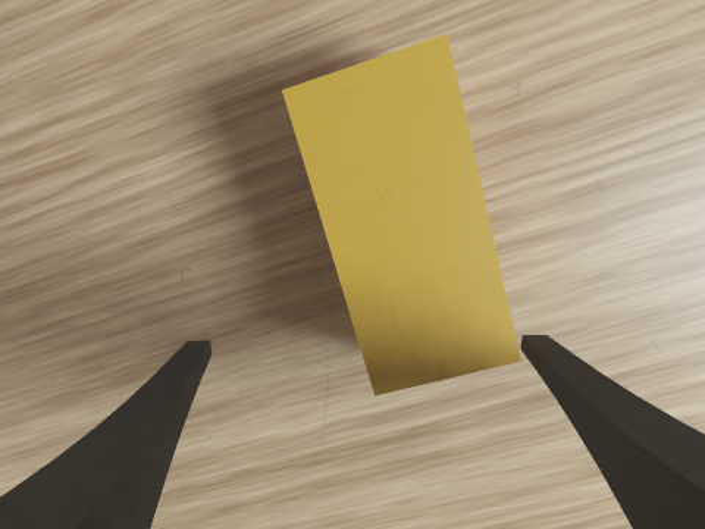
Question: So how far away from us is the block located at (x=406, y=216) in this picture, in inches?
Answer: about 4.1 in

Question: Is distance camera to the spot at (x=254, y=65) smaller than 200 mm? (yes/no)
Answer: yes

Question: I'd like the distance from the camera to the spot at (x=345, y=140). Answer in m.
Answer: about 0.100 m

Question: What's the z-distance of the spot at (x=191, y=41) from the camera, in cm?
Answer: about 12.2 cm

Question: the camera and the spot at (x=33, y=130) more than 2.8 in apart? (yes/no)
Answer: yes

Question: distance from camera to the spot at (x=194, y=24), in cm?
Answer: about 12.1 cm

